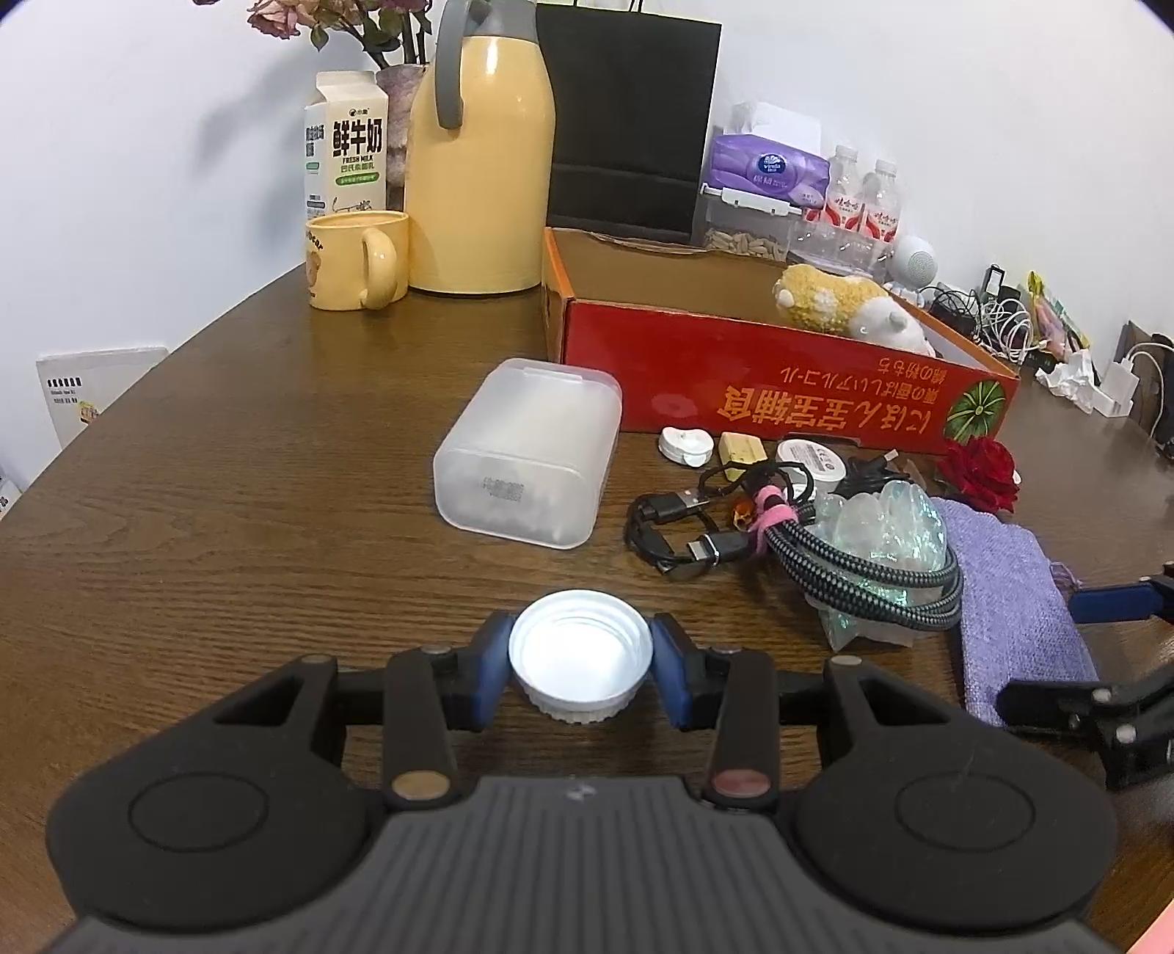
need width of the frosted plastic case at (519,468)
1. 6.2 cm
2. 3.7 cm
1
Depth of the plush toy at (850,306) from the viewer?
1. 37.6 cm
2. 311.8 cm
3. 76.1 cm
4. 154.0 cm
1
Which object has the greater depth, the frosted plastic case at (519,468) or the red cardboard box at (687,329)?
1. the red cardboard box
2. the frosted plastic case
1
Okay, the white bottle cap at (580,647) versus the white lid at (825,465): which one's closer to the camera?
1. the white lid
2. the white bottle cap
2
